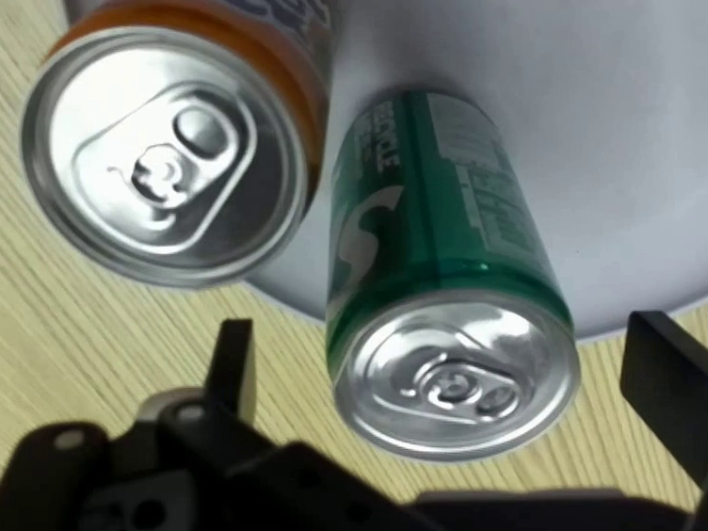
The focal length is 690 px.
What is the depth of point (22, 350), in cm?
29.9
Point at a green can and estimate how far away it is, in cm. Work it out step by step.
Pixel: (441, 207)
Edges: (328, 290), (548, 260)
Span in pixels = √((548 − 328)² + (290 − 260)²) = 222 px
Physical span ≈ 5.1 cm
Depth = focal length × physical span ÷ span in pixels = 690 × 5.1 ÷ 222 = 15.9 cm
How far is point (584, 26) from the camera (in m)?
0.207
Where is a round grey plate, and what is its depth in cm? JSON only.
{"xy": [663, 112], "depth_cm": 22.0}
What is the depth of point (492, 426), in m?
0.159
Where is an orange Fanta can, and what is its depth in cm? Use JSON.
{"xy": [267, 1], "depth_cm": 13.7}
